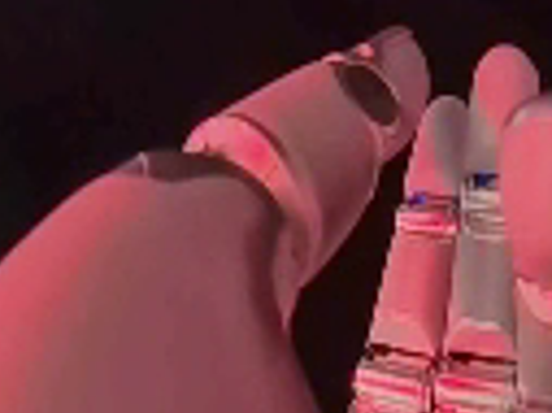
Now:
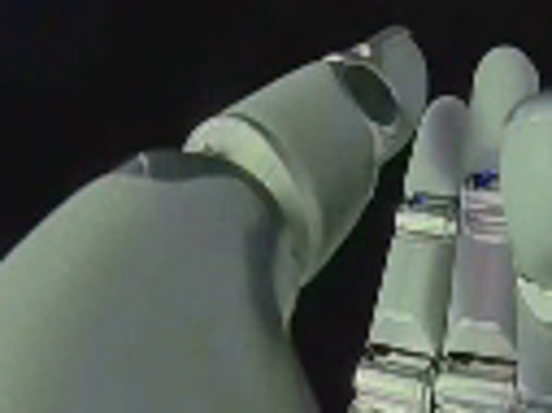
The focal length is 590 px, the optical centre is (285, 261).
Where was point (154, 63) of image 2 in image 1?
[165, 13]
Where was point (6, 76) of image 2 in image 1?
[17, 36]
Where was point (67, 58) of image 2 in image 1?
[77, 14]
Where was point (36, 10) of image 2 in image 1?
out of view
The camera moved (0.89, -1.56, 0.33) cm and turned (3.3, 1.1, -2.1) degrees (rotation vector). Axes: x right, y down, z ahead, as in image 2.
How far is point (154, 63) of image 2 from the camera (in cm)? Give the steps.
In image 1: (165, 13)
Lens distortion: too large to triangulate
Estimated depth ≈ 73.3 cm
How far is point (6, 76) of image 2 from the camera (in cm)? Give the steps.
In image 1: (17, 36)
Lens distortion: too large to triangulate
Estimated depth ≈ 77.5 cm
